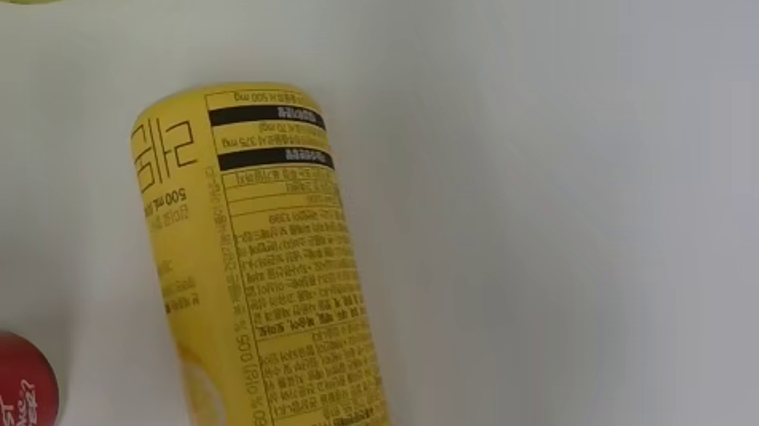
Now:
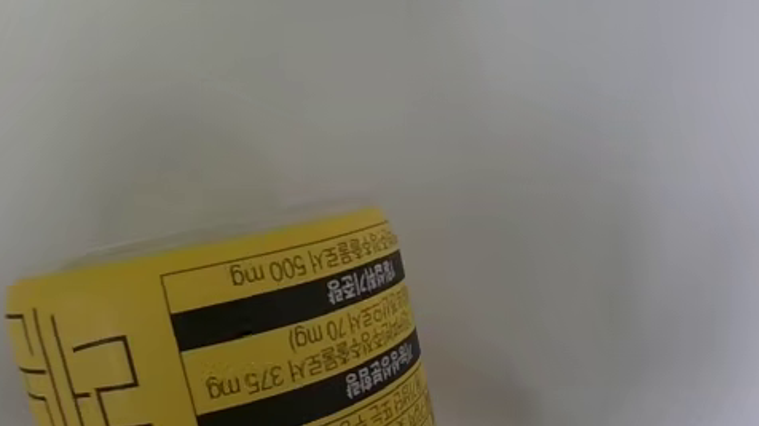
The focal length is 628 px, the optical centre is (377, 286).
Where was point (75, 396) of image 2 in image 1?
[165, 153]
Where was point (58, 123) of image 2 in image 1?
[151, 85]
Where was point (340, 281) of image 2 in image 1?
[284, 108]
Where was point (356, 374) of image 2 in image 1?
[291, 150]
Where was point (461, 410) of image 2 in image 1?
[379, 253]
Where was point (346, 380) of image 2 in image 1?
[286, 151]
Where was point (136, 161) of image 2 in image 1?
hidden
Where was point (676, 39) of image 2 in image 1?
[502, 38]
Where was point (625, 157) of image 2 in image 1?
[475, 104]
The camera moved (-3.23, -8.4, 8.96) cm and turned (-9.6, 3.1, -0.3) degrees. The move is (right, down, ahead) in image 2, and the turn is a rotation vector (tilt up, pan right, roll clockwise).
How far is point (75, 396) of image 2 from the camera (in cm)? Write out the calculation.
Match in image 1: (165, 153)
Lens distortion: small
With the camera's turn undone = (165, 153) rotated by (9.6, -3.1, 0.3) degrees = (115, 32)
Parallax in y = 32 − 396 = -364 px
Pixels from centre = 32 − 286 = -254 px
Depth = (focal length × move down − pixels from centre × move ahead) / parallax = (628 × (-8.4) − (-254) × 8.96) / (-364) = (-5275.2 − (-2275.84)) / (-364) = -2999.36 / (-364) = 8.2 cm
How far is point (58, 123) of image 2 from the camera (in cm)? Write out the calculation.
Match in image 1: (151, 85)
Lens distortion: small
With the camera's turn undone = (151, 85) rotated by (9.6, -3.1, 0.3) degrees = (95, -46)
Parallax in y = -46 − 123 = -169 px
Pixels from centre = -46 − 286 = -332 px
Depth = (focal length × move down − pixels from centre × move ahead) / parallax = (628 × (-8.4) − (-332) × 8.96) / (-169) = (-5275.2 − (-2974.72)) / (-169) = -2300.48 / (-169) = 13.6 cm
